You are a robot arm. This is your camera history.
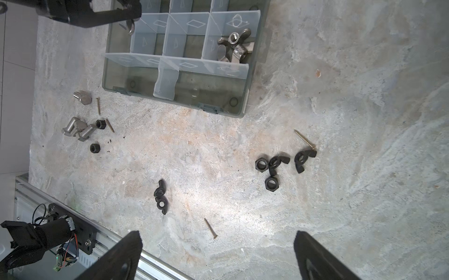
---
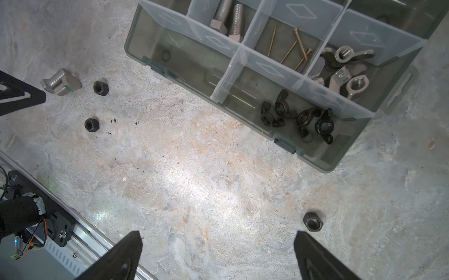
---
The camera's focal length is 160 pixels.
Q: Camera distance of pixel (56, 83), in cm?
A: ~29.3 cm
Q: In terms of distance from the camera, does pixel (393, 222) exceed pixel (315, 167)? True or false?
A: true
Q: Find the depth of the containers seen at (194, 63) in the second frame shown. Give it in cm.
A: ~24.0 cm
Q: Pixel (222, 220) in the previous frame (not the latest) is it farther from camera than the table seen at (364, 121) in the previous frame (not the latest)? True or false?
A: true
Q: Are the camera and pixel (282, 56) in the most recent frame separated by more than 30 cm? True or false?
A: false
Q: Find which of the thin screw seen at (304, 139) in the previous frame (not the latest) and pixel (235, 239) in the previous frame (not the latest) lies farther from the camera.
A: pixel (235, 239) in the previous frame (not the latest)
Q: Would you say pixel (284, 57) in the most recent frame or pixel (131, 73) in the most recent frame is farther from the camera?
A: pixel (131, 73) in the most recent frame
